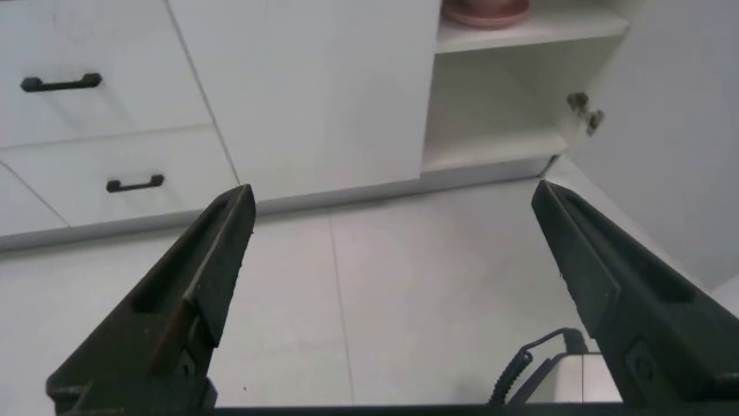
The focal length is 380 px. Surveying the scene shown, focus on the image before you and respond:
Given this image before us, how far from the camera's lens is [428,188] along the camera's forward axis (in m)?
0.977

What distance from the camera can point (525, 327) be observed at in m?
0.747

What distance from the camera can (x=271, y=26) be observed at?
0.554 meters

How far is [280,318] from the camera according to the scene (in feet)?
2.506

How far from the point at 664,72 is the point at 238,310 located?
2.970ft

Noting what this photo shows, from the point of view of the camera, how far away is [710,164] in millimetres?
610

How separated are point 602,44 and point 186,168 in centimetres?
85.3

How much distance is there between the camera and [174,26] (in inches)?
20.85

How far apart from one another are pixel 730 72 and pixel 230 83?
769 mm

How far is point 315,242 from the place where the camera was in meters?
0.887

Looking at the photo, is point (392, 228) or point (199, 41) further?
point (392, 228)

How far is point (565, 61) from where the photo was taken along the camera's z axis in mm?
848

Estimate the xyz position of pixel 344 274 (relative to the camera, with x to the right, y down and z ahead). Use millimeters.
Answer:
(-51, 130, 830)

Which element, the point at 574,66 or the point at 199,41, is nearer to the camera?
the point at 199,41

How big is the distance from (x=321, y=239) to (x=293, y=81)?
0.386 metres

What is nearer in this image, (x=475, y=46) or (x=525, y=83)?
(x=475, y=46)

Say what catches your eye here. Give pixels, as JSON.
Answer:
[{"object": "plate", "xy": [486, 17]}]

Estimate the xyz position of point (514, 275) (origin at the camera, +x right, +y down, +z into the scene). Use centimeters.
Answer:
(32.1, 13.3, 82.6)
